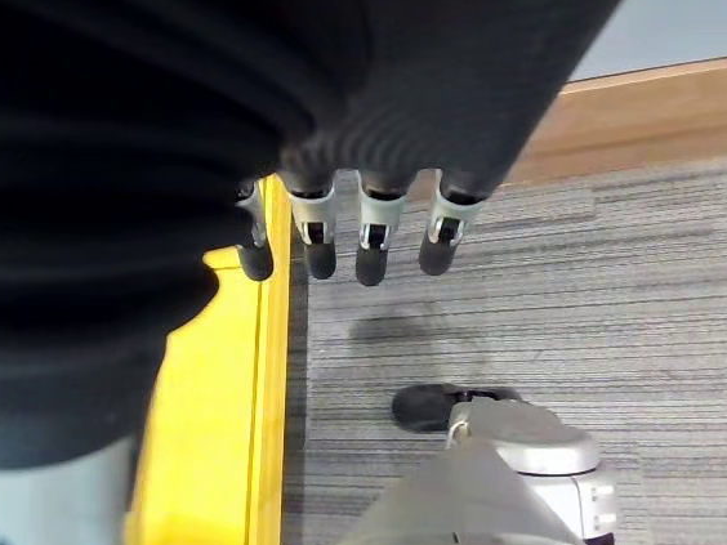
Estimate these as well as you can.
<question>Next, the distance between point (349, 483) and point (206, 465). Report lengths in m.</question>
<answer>0.258</answer>
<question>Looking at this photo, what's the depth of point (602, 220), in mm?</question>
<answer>632</answer>
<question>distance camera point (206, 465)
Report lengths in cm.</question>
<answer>40.1</answer>
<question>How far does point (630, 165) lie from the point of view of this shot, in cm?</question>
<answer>62.7</answer>
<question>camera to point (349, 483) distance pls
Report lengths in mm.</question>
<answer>582</answer>
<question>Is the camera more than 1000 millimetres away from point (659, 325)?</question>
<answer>no</answer>
